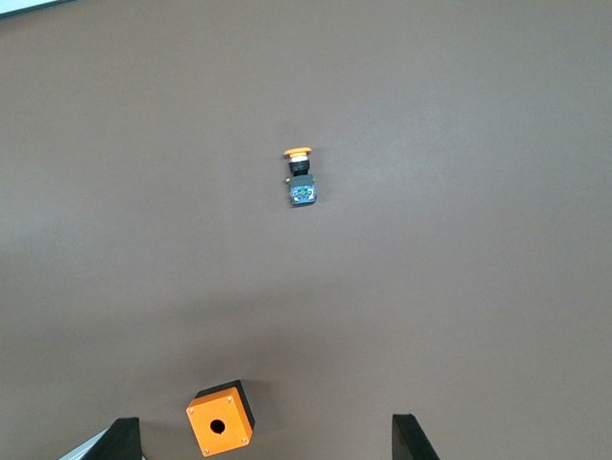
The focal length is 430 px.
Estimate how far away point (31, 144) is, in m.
0.641
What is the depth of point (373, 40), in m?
0.594
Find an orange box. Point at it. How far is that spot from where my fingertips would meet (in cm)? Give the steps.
Where the fingertips would meet: pixel (266, 423), depth ≈ 16.4 cm
Orange box: pixel (219, 412), depth ≈ 60.5 cm
Ahead = object depth - fingertip depth = 60.5 - 16.4 = 44.1 cm
Right of the fingertips ≈ -9.6 cm
Down from the fingertips ≈ 14.5 cm
Distance = √(ahead² + right² + down²) = √(44.1² + (-9.6)² + 14.5²) = 47.4 cm
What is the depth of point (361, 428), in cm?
66.1
